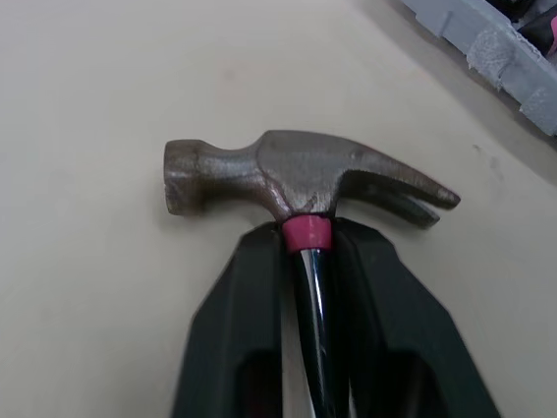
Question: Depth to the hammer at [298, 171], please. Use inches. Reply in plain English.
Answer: The hammer at [298, 171] lies at roughly 3.8 inches from the camera.

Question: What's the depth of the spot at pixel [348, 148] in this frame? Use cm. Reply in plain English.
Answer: The z-distance from the camera to the spot at pixel [348, 148] is 10.0 centimetres.

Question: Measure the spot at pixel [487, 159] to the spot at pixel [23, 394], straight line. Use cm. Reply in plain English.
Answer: The 3D distance between the spot at pixel [487, 159] and the spot at pixel [23, 394] comes to 14.0 centimetres.

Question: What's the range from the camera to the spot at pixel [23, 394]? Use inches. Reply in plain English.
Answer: The distance from the camera to the spot at pixel [23, 394] is 3.4 inches.

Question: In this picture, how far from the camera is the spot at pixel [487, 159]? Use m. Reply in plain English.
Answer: The spot at pixel [487, 159] is at a depth of 0.123 metres.

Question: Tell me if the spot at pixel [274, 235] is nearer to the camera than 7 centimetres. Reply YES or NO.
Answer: NO

